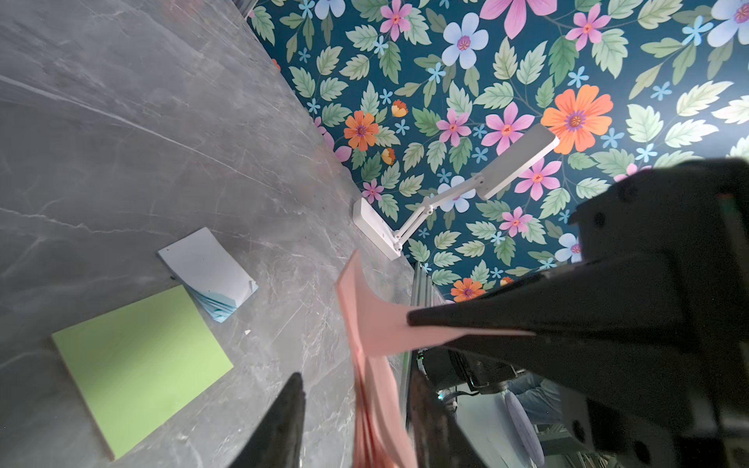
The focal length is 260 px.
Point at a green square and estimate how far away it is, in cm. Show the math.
Pixel: (144, 356)
Endpoints: (119, 308), (174, 413)
Size in pixels = sqrt((174 - 119)**2 + (413 - 308)**2) = 119 px
True size ~ 7.7 cm
Distance from the camera = focal length * true size / size in pixels = 260 * 7.7 / 119 = 16.8 cm
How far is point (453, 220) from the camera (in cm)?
68.8
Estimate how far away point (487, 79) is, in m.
0.553
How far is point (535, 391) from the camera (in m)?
0.299
